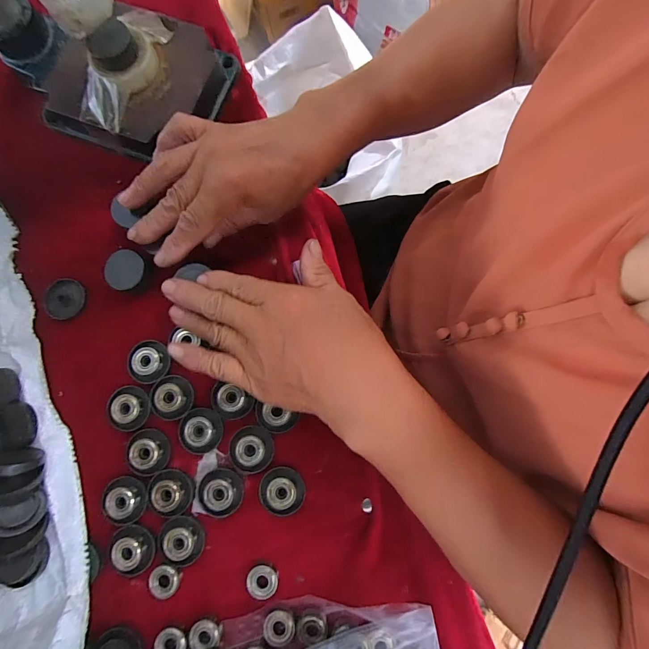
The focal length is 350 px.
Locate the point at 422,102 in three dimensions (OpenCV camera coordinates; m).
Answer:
(0.078, -0.178, 0.278)

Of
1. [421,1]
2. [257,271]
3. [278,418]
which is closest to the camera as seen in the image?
[278,418]

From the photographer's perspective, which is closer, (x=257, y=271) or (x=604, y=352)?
(x=604, y=352)

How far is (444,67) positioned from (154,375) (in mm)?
325

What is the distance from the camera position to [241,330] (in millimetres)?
228

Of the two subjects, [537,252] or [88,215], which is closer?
[537,252]

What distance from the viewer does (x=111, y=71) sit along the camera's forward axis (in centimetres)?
26.3

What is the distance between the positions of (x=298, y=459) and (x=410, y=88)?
0.949ft

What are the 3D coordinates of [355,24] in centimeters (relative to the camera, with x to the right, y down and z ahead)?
(8.2, -80.0, 92.9)

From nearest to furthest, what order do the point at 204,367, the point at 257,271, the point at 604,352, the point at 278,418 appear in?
the point at 604,352 → the point at 204,367 → the point at 278,418 → the point at 257,271

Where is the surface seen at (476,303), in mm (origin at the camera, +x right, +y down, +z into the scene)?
(105, -15, 240)

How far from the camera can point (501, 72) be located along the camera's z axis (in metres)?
0.29

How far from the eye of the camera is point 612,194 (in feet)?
0.52

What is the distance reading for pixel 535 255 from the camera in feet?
0.63

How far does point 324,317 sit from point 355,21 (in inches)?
42.51

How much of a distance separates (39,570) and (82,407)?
0.11 meters

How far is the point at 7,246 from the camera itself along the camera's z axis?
29.0 cm

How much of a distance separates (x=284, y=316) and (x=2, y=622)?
28.9 cm

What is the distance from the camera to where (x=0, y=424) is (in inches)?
10.22

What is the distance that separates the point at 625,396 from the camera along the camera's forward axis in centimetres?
15.6

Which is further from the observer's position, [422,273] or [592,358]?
[422,273]

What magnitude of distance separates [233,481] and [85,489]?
113 millimetres

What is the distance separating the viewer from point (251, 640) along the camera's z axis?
23.8 cm
